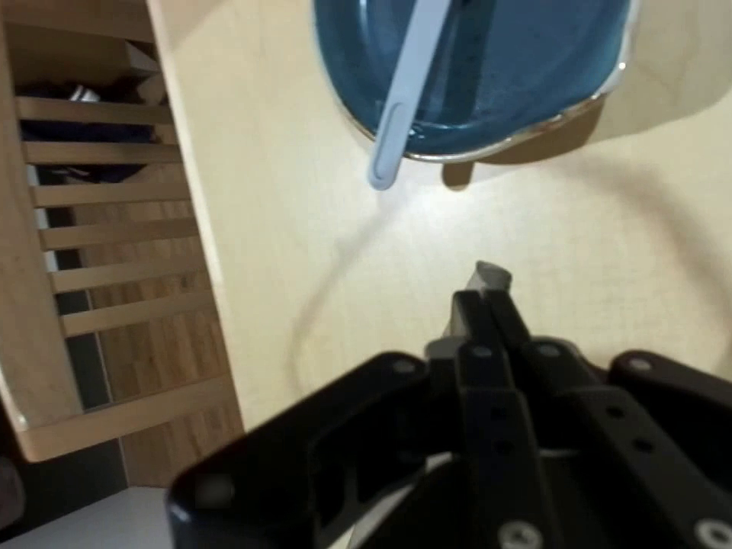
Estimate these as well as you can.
The distance between the lens and the point at (537, 129) is 25 cm.
Relative to the camera, the blue bowl at (526, 76) sits at a depth of 28 cm.
From the lens, the pale spoon at (405, 106) is about 29 cm away.
The pale spoon at (405, 106) and the blue bowl at (526, 76) are 6 cm apart.
For the point at (290, 374) versus the point at (670, 195), the deeper object is the point at (290, 374).
Relative to the camera, the point at (233, 81) sits at a depth of 44 cm.
Between the point at (647, 430) and the point at (573, 267), the one that comes first in depth is the point at (647, 430).
